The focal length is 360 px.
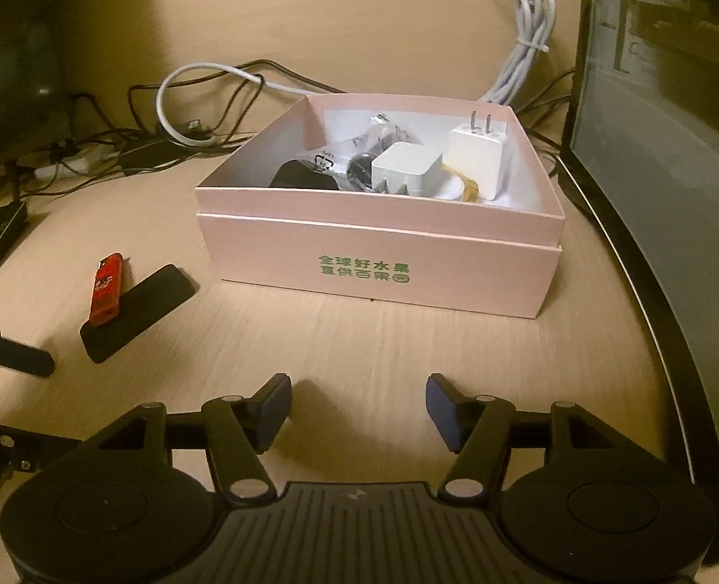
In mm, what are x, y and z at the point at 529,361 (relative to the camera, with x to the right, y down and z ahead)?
(84, 34, 166)

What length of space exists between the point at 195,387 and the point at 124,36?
0.49m

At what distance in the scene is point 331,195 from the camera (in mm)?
174

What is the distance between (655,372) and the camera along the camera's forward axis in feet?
0.49

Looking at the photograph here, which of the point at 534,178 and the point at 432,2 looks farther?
the point at 432,2

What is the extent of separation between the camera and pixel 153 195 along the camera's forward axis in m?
0.33

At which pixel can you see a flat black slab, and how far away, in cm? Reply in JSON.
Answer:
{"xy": [139, 311], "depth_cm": 20.3}

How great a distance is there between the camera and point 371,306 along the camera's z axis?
7.97 inches

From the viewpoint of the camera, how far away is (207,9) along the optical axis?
0.31 m

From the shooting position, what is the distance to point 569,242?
240mm

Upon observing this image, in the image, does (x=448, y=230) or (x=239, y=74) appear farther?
(x=239, y=74)

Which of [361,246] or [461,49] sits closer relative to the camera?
[361,246]

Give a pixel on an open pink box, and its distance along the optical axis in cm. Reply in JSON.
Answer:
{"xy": [381, 279], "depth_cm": 20.0}

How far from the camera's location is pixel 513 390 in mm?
155

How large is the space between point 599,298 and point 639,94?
0.498 ft

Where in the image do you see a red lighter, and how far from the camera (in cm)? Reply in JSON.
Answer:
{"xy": [106, 288], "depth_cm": 20.8}

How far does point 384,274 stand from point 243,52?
355 mm

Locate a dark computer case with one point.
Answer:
(669, 137)

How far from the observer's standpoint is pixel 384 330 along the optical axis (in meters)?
0.19

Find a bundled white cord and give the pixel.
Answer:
[528, 44]

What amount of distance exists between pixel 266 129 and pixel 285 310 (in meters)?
0.14

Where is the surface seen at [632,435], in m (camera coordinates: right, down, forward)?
(0.129, 0.067, 0.128)
